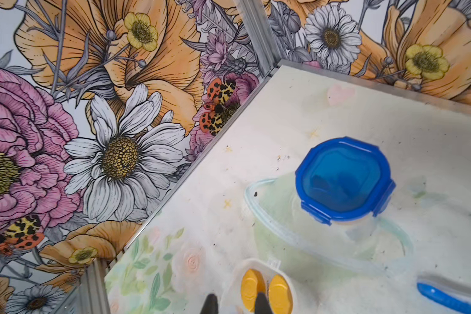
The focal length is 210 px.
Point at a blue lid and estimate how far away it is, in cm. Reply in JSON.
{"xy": [344, 183], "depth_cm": 20.8}
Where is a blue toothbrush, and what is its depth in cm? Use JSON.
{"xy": [440, 290], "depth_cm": 24.6}
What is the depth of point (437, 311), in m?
0.245
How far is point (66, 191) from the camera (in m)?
0.469
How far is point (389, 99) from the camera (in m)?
0.368
